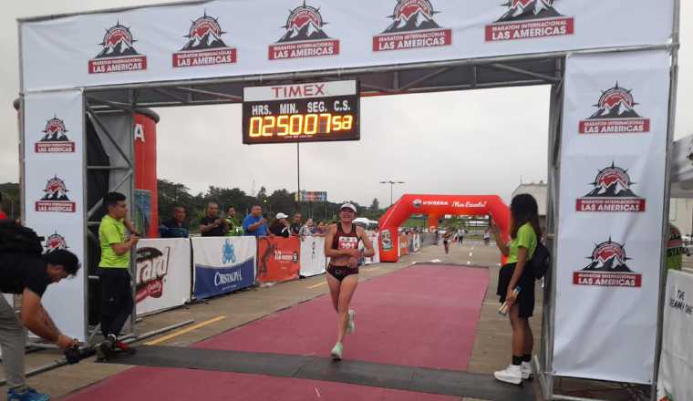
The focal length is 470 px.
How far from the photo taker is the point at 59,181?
6.12m

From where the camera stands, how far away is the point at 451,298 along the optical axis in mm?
10523

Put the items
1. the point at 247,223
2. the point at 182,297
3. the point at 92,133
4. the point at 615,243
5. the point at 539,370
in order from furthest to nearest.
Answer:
1. the point at 247,223
2. the point at 182,297
3. the point at 92,133
4. the point at 539,370
5. the point at 615,243

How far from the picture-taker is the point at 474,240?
70.8m

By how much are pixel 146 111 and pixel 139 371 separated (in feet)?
21.1

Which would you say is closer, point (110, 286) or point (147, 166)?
point (110, 286)

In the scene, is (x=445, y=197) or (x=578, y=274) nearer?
(x=578, y=274)

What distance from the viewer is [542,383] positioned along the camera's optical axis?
490cm

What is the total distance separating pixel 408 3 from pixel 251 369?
4.38m

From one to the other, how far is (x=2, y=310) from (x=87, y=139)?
3.26 meters

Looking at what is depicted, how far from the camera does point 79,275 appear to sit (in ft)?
19.9

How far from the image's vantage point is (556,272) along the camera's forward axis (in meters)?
4.62

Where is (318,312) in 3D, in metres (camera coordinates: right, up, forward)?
(-0.50, -2.02, 8.54)

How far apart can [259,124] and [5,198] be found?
3658 mm

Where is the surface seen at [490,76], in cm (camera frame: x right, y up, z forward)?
(183, 158, 601)

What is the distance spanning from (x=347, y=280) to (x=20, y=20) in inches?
215

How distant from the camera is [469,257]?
87.9 feet

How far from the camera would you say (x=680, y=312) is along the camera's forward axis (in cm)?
375

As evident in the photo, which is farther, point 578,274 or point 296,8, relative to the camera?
point 296,8

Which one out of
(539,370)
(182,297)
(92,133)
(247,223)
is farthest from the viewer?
(247,223)

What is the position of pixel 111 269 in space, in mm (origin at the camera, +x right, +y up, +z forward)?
(-2836, -832, 5711)

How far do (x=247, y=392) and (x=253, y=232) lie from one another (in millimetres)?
7966

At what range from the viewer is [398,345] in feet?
20.8
